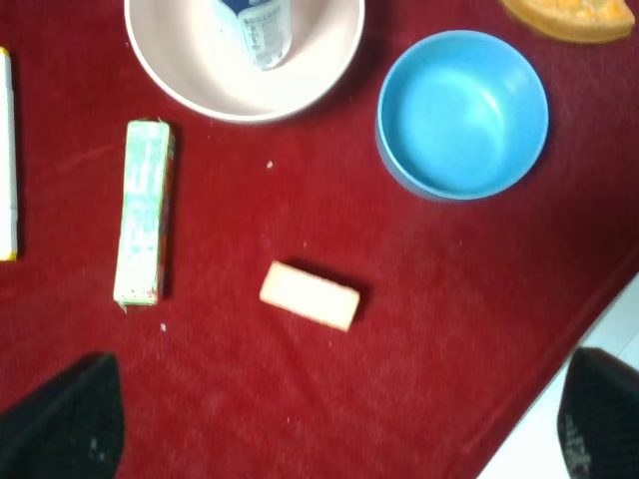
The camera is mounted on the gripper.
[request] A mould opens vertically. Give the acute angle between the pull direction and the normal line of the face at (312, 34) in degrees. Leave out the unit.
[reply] 41
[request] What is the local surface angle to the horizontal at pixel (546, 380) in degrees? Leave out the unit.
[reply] 0
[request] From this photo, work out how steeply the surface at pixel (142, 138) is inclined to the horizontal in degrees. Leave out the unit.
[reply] 2
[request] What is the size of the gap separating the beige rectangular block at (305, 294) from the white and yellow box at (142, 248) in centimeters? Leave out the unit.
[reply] 7.1
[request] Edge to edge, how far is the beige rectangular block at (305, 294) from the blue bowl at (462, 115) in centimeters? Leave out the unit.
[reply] 7.8
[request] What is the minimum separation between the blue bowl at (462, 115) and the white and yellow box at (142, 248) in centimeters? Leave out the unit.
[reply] 14.2
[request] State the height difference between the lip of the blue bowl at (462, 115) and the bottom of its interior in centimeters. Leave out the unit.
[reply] 5.3
